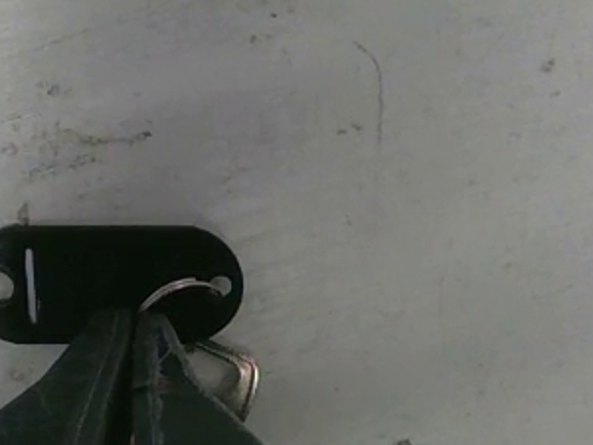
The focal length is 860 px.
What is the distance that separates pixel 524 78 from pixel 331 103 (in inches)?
1.37

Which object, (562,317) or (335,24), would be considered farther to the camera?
(562,317)

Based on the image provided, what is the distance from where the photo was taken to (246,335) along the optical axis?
158 mm

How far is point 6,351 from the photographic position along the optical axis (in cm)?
14.8

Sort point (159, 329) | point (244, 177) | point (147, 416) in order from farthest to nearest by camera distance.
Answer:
point (244, 177) > point (159, 329) > point (147, 416)

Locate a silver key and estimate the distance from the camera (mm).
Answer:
[234, 376], 159 mm

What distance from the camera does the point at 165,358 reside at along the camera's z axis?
0.115m

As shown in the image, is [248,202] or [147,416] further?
[248,202]

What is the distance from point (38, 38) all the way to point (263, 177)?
4.5 centimetres

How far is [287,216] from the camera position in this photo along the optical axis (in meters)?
0.154

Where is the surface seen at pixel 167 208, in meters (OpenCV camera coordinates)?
(-0.023, -0.002, 0.149)

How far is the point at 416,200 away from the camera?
0.159m

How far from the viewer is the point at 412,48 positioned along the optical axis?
0.497 feet

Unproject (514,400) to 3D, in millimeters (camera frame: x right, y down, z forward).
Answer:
(42, 35, 174)

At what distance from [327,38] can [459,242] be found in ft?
0.148

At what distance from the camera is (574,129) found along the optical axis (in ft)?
0.532

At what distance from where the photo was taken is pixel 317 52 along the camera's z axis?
148 mm

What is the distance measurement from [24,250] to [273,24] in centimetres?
5.7
